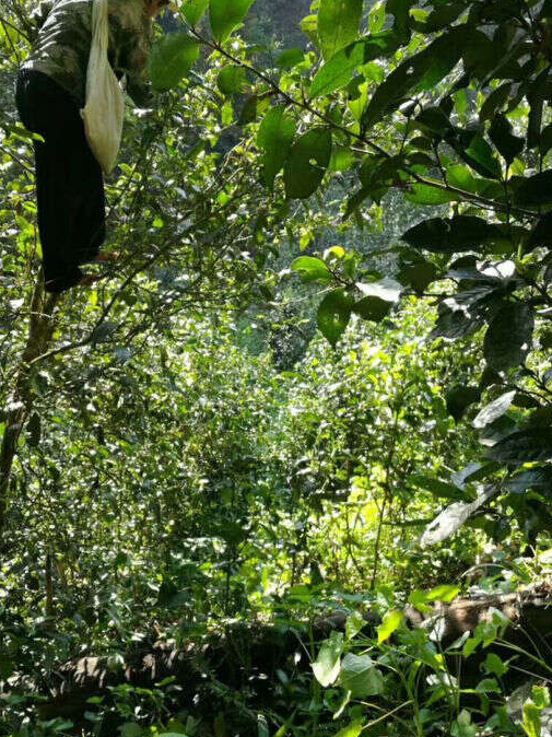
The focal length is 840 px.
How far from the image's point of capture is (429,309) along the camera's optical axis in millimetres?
3127

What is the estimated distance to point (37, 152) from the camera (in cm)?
239

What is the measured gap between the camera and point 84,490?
9.15 feet

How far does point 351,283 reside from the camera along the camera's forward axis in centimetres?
99

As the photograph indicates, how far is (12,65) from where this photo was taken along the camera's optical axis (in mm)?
2736

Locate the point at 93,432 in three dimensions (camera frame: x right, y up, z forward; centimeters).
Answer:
(-55, -19, 248)

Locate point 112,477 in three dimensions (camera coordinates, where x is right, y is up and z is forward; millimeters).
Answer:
(-531, -352, 2674)

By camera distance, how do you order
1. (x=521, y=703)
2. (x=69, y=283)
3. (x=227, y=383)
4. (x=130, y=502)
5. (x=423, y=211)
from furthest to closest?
(x=423, y=211)
(x=227, y=383)
(x=130, y=502)
(x=69, y=283)
(x=521, y=703)

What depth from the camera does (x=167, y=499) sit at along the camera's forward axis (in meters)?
3.06

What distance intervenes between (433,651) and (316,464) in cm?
130

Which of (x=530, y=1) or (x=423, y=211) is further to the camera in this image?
(x=423, y=211)

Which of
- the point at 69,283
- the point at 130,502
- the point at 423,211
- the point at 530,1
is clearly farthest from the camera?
the point at 423,211

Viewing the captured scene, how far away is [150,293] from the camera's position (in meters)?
2.56

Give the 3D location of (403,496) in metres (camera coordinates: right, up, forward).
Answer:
(0.48, -0.49, 3.17)

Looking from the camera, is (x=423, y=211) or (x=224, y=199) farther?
(x=423, y=211)

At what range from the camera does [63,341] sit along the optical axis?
270 centimetres

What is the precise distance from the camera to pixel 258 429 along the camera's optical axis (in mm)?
3384

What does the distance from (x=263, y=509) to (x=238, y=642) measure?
2.47 ft

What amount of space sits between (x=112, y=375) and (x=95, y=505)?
787 mm

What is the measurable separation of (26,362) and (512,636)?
1550mm

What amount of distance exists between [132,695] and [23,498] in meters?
0.74

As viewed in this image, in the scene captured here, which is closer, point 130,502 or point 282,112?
point 282,112

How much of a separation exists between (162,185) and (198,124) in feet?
1.95
